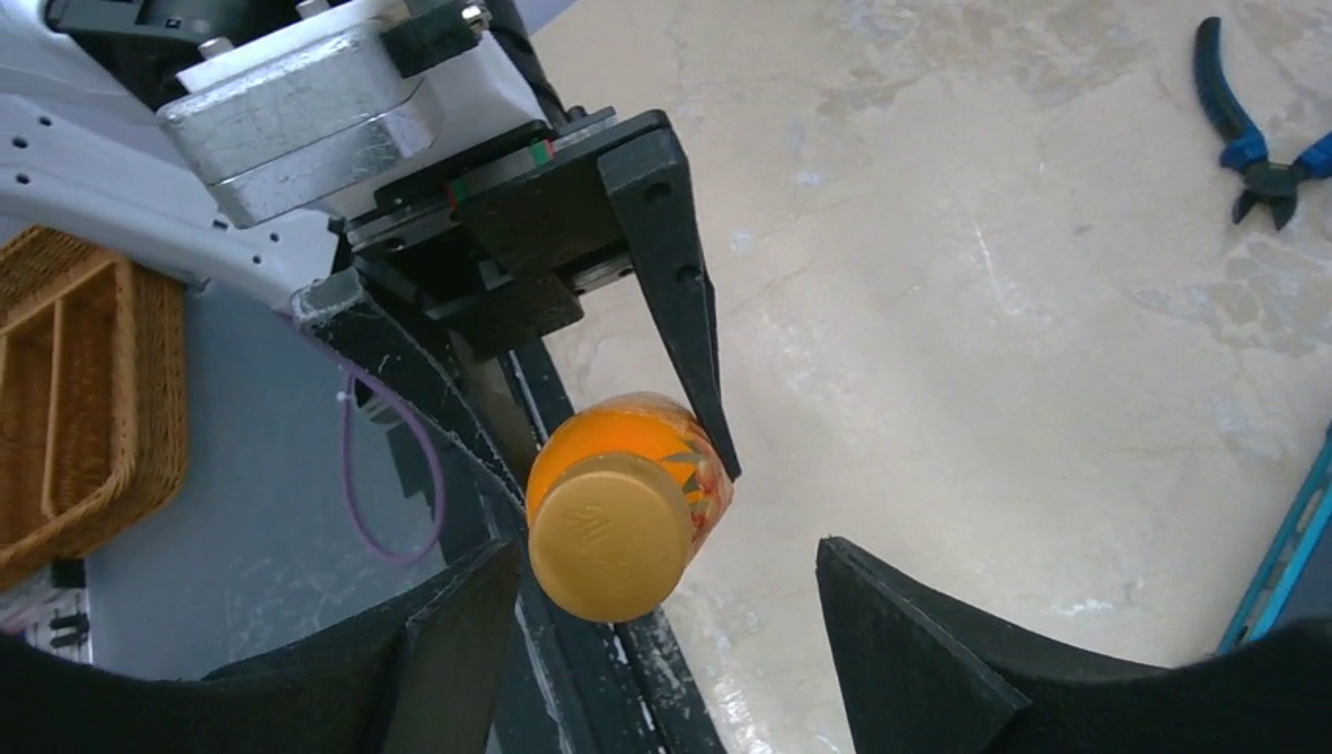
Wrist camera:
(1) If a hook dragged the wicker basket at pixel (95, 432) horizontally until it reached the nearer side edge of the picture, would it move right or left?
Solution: Left.
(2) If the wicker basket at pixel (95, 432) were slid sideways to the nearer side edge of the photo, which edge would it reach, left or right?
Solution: Left.
